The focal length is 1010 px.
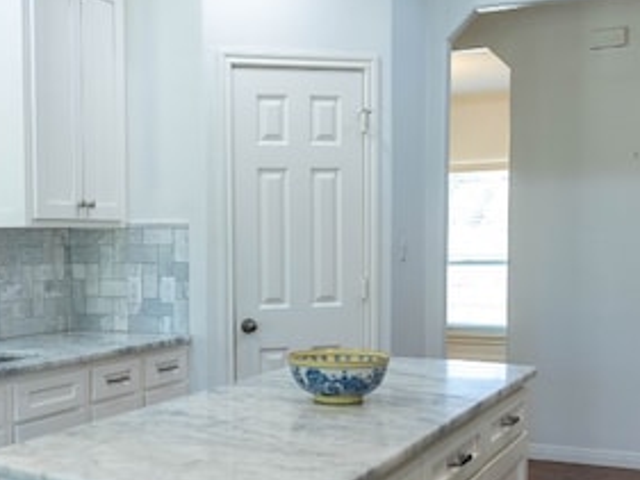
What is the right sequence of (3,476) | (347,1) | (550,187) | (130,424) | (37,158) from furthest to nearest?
1. (550,187)
2. (347,1)
3. (37,158)
4. (130,424)
5. (3,476)

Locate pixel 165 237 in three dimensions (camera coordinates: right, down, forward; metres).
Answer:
(-0.66, -0.01, 4.25)

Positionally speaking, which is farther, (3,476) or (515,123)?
(515,123)

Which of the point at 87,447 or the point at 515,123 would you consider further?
the point at 515,123

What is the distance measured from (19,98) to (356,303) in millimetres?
1695

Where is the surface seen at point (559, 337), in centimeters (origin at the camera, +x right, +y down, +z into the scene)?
(130, 55, 574)

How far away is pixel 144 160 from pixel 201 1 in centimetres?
70

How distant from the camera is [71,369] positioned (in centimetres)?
341

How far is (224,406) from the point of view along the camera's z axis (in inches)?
93.2

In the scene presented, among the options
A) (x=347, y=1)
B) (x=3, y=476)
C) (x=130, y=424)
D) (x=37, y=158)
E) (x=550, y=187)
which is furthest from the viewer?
(x=550, y=187)

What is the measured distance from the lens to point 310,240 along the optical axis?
14.3 feet

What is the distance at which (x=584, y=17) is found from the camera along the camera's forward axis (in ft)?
18.7

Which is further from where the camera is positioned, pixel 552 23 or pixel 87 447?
pixel 552 23

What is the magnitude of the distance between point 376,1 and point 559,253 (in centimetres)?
201

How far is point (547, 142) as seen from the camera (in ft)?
19.0

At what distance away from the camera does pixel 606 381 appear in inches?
222

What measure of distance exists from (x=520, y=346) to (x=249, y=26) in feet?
8.48

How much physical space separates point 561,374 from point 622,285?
581 millimetres

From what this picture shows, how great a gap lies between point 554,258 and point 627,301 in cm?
44

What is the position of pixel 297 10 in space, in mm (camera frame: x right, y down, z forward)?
(-105, -967, 4344)

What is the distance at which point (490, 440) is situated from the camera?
2546 millimetres

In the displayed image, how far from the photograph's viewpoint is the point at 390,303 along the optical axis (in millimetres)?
4491

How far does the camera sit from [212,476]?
65.2 inches
